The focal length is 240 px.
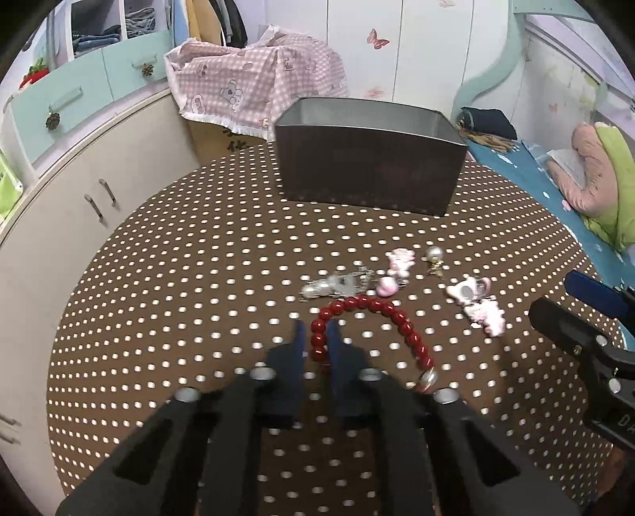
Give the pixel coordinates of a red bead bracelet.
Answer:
(384, 310)

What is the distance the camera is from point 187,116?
0.691 meters

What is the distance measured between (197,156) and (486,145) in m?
1.443

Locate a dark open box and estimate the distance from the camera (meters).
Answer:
(369,159), 0.163 meters

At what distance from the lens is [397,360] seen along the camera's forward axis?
120 mm

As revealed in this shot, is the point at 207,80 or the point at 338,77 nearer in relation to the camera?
the point at 207,80

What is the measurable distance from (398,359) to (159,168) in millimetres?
968

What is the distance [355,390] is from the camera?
0.244 ft

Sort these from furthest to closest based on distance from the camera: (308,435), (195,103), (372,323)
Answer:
(195,103) → (372,323) → (308,435)

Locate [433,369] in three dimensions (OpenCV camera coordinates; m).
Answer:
(0.062, 0.056, 0.114)

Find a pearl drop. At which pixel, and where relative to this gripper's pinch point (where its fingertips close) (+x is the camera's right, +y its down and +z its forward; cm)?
(432, 255), offset (7.8, -4.2, 2.5)

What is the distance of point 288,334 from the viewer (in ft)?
0.433

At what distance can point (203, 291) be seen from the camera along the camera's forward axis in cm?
15.1

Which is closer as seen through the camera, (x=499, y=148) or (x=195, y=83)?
(x=195, y=83)

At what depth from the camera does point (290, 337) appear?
5.15 inches

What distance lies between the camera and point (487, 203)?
0.677 feet

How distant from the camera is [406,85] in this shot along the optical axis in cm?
109.0

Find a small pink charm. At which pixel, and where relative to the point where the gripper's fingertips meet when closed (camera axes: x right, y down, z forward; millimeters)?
(399,262), offset (53, -37, 23)

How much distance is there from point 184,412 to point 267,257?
0.403 ft

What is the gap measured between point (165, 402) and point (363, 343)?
119mm

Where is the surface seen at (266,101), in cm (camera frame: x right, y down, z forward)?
(-16.4, -52.3, 64.4)

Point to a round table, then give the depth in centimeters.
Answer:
(159, 278), 15.8 centimeters
